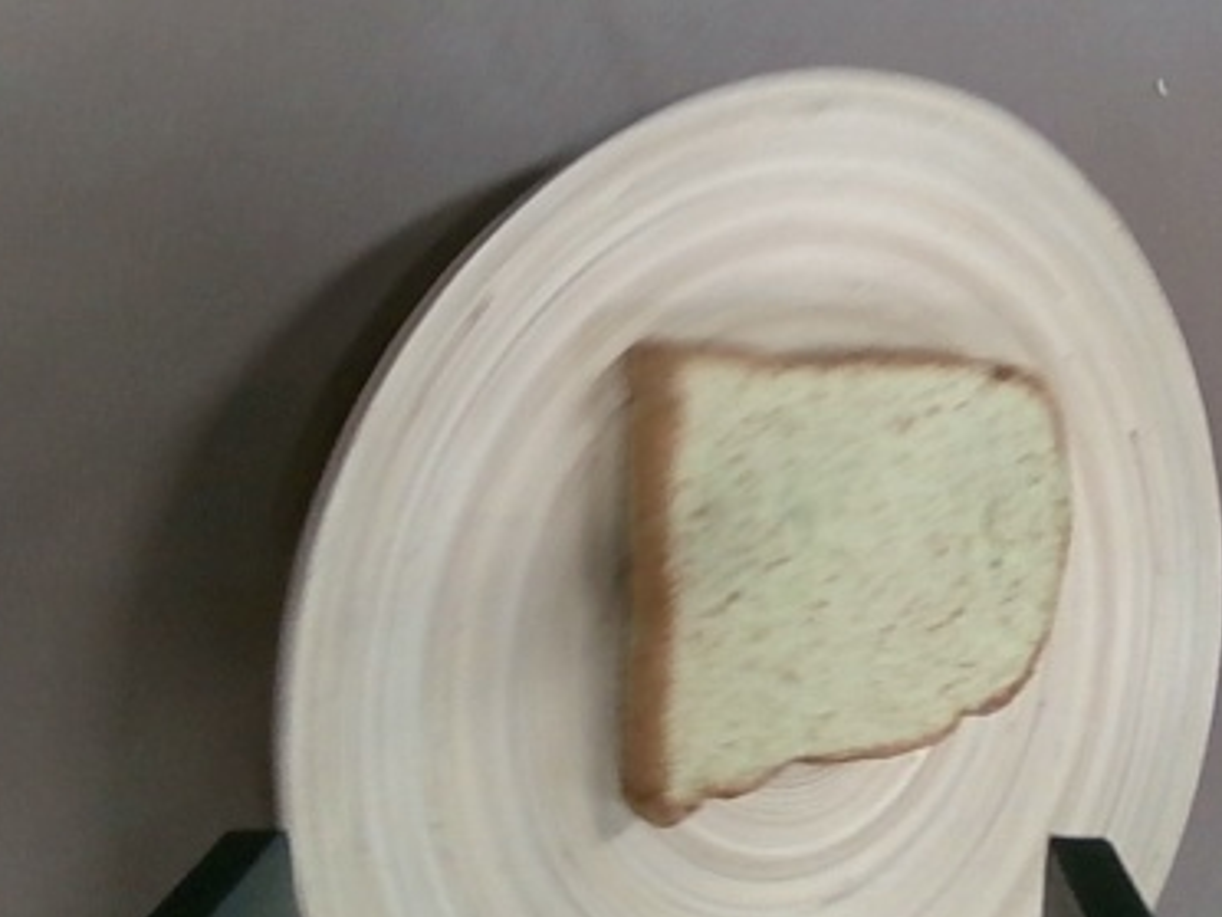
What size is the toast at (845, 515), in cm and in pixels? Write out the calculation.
True size ≈ 11.0 cm
Edges: (845, 356), (845, 760)
Size in pixels = 760 - 356 = 404 px
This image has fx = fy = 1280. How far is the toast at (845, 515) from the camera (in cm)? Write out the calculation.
Depth = focal length × true size / size in pixels = 1280 × 11.0 / 404 = 34.9 cm
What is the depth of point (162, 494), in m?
0.26
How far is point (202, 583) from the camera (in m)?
0.27
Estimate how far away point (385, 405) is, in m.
0.26
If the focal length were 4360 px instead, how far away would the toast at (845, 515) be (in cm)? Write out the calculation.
Depth = focal length × true size / size in pixels = 4360 × 11.0 / 404 = 118.7 cm
